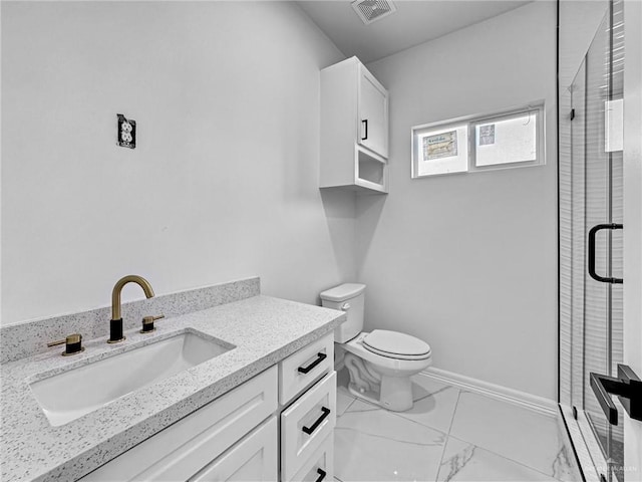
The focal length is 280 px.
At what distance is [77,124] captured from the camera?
93 cm

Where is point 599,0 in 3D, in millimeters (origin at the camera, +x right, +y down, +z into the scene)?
(1172, -1011, 1172)

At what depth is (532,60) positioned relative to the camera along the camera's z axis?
184 centimetres

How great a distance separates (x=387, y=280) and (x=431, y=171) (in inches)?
38.6

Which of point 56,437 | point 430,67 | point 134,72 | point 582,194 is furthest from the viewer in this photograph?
point 430,67

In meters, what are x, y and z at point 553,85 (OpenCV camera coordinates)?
(1.49, -0.99, 1.79)

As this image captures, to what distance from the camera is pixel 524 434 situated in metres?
1.62

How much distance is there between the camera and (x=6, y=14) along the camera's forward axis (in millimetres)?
803

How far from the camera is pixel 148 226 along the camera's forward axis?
1.12 m

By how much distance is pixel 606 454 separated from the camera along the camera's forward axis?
42.5 inches

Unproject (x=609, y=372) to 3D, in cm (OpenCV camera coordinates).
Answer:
(112, 51, 108)

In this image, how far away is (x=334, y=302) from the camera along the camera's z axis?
1982mm

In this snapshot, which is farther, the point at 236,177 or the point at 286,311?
the point at 236,177

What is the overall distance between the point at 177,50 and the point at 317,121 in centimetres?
102

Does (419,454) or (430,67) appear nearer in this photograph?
(419,454)

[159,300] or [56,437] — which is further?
[159,300]

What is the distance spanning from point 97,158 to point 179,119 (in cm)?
37

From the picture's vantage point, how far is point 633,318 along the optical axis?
0.48m

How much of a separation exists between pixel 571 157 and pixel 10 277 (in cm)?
252

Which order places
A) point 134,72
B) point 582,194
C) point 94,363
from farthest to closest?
point 582,194 → point 134,72 → point 94,363

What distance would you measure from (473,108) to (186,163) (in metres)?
2.01

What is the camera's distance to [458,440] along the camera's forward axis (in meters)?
1.57

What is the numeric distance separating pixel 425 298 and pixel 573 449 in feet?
3.62
